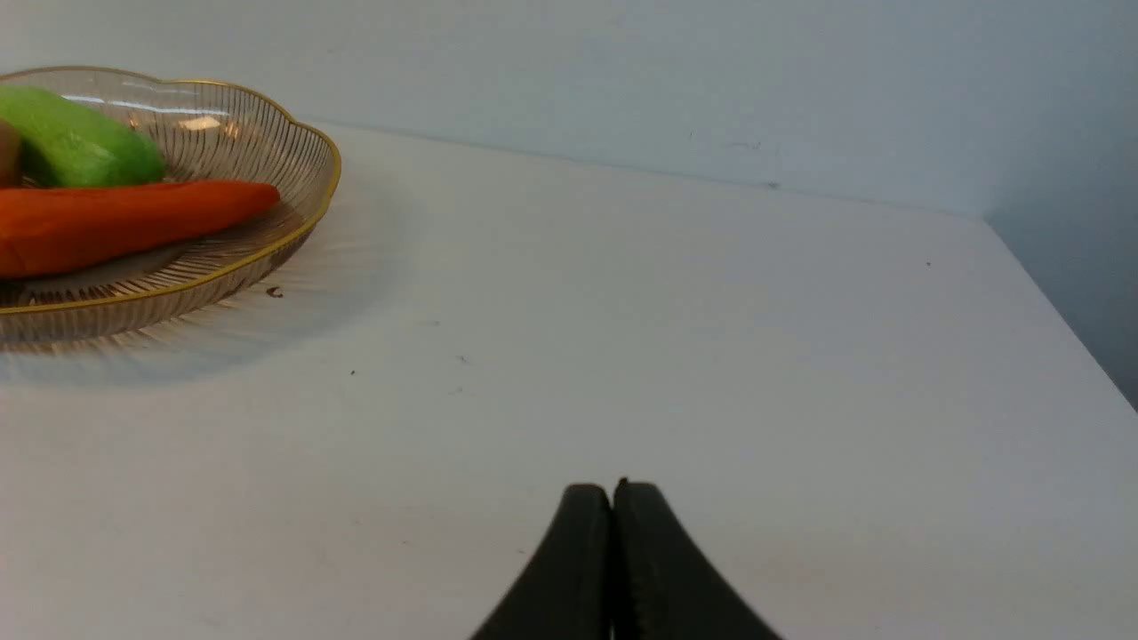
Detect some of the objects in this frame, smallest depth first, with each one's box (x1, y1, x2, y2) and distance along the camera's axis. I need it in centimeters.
1. orange carrot: [0, 180, 280, 279]; 35.5 cm
2. brown potato: [0, 120, 20, 188]; 39.1 cm
3. green vegetable: [0, 84, 164, 188]; 40.8 cm
4. clear glass bowl: [0, 67, 341, 343]; 48.3 cm

